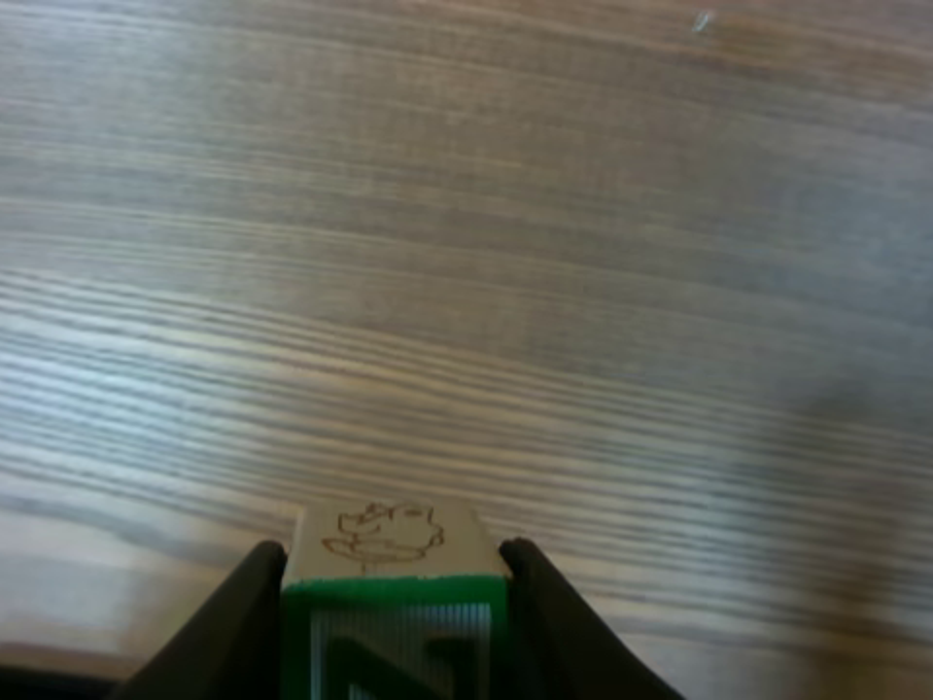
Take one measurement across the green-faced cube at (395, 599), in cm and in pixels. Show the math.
Actual size: about 2.8 cm
Endpoints: (282, 599), (506, 599)
Size in pixels = 506 - 282 = 224 px
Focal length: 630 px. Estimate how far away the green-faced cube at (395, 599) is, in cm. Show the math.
Distance = focal length * actual size / size in pixels = 630 * 2.8 / 224 = 7.9 cm
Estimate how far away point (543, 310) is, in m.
0.25
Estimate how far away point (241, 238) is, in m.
0.24
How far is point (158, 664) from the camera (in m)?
0.06
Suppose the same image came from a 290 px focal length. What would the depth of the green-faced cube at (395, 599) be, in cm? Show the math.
Distance = focal length * actual size / size in pixels = 290 * 2.8 / 224 = 3.6 cm
